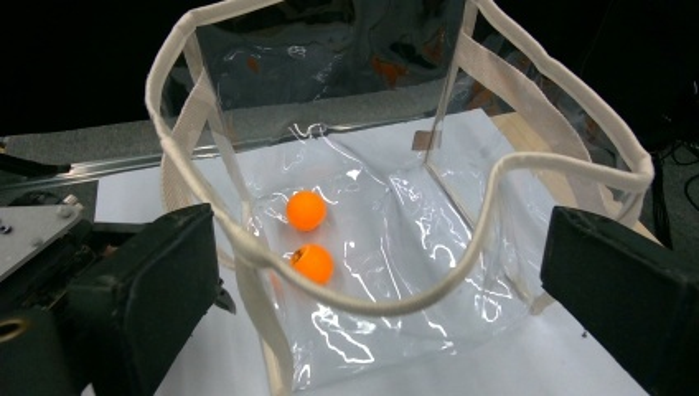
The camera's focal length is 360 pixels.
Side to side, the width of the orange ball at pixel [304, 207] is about 3.9 cm.
